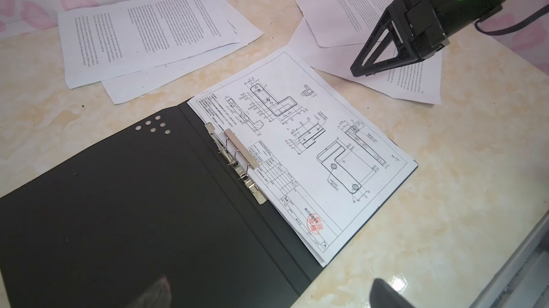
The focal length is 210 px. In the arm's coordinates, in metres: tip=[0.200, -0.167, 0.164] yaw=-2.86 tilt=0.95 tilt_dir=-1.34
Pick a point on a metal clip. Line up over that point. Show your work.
Metal clip: pixel (235, 154)
Where the gripper would land: (256, 291)
Error right in the picture ≈ -0.031 m
Error up in the picture ≈ 0.154 m
Picture right, in the arm's axes = (cos(yaw), sin(yaw)) = (cos(-2.86), sin(-2.86)) = (-0.961, -0.278)
Picture up, in the arm's axes = (-sin(yaw), cos(yaw)) = (0.278, -0.961)
Move = error right * picture right + error up * picture up = -0.031 * (-0.961, -0.278) + 0.154 * (0.278, -0.961) = (0.073, -0.139) m
Goal = tip + move = (0.200, -0.167) + (0.073, -0.139) = (0.273, -0.306) m
Distance to move = sqrt(0.073^2 + (-0.139)^2) = 0.157 m
Lined up already (within 0.02 m)? 0.157 >= 0.02, so no
